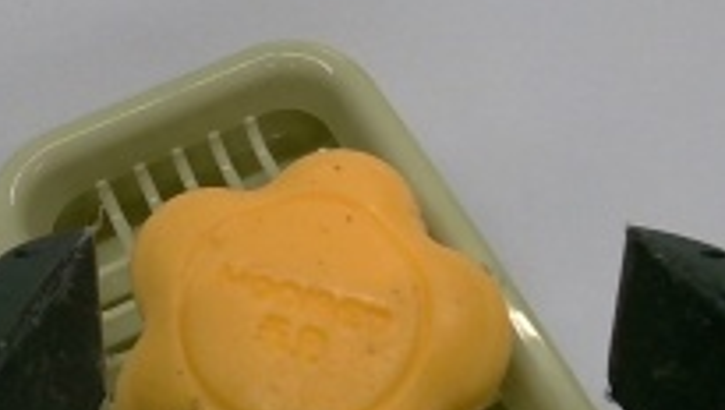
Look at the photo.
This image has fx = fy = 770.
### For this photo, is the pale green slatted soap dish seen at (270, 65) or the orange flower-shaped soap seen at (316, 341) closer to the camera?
the orange flower-shaped soap

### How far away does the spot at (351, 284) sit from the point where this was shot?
121 millimeters

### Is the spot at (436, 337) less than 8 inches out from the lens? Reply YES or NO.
YES

